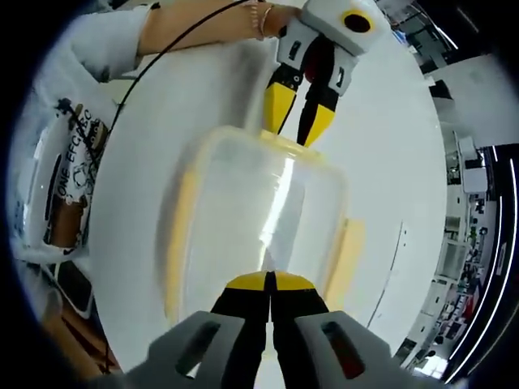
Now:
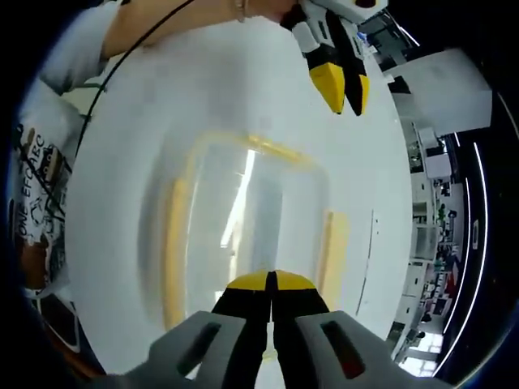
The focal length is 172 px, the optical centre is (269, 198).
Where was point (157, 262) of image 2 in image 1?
[163, 247]
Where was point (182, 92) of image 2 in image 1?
[199, 90]
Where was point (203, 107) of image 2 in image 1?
[219, 104]
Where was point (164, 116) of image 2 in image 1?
[180, 112]
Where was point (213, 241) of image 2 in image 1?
[218, 234]
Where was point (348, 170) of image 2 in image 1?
[375, 174]
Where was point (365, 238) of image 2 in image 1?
[388, 249]
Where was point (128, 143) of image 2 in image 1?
[146, 138]
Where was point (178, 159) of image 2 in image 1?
[191, 153]
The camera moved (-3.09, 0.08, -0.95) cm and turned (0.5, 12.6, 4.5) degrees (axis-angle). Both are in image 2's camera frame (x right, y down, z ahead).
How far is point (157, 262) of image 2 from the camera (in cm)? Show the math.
In image 1: (163, 247)
Lens distortion: too large to triangulate
Estimated depth: about 13.9 cm
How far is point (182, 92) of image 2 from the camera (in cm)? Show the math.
In image 1: (199, 90)
Lens distortion: too large to triangulate
Estimated depth: about 16.3 cm
